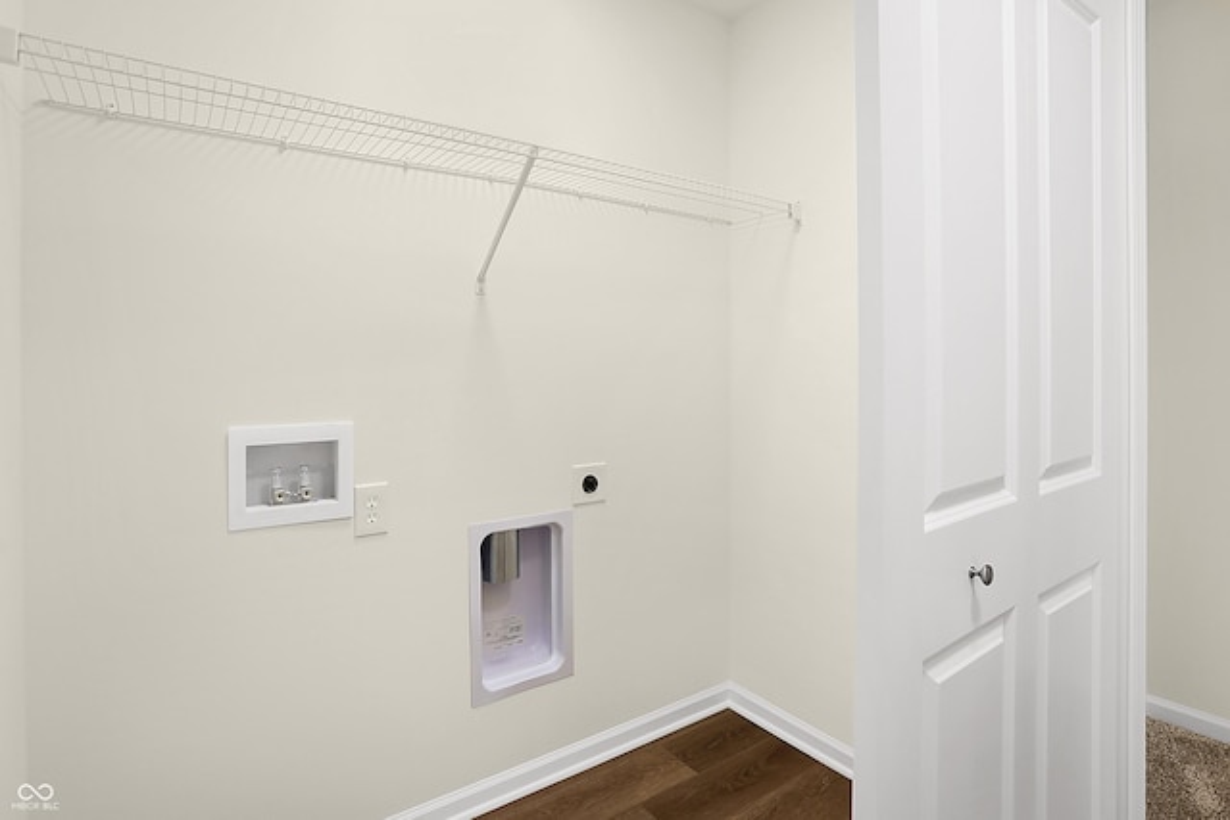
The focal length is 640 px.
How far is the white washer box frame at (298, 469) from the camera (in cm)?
152.1
